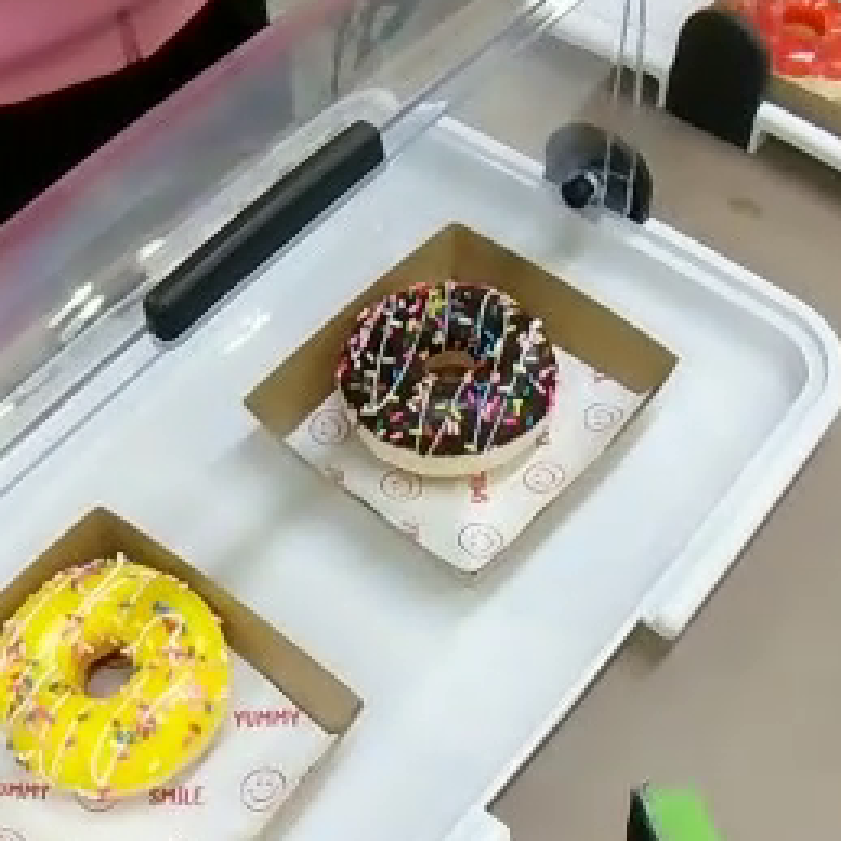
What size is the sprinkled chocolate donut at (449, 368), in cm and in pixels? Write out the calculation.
True span ~ 9.2 cm
Edges: (339, 379), (556, 379)
Span in pixels = 556 - 339 = 217 px
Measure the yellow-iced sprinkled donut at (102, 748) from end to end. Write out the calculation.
True span ~ 8.9 cm
Edges: (67, 786), (153, 572)
Span in pixels = sqrt((153 - 67)**2 + (786 - 572)**2) = 231 px
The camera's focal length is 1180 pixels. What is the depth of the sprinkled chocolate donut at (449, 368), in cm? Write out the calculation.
Distance from the camera = focal length * true span / span in pixels = 1180 * 9.2 / 217 = 50.0 cm
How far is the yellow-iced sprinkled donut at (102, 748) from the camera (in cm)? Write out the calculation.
Distance from the camera = focal length * true span / span in pixels = 1180 * 8.9 / 231 = 45.5 cm
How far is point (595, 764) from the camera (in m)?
0.432
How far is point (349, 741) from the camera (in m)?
0.442
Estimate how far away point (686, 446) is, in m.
0.495
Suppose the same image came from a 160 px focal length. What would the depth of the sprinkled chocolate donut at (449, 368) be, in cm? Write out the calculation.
Distance from the camera = focal length * true span / span in pixels = 160 * 9.2 / 217 = 6.8 cm
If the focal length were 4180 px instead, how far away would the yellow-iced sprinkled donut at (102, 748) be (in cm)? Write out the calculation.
Distance from the camera = focal length * true span / span in pixels = 4180 * 8.9 / 231 = 161.0 cm
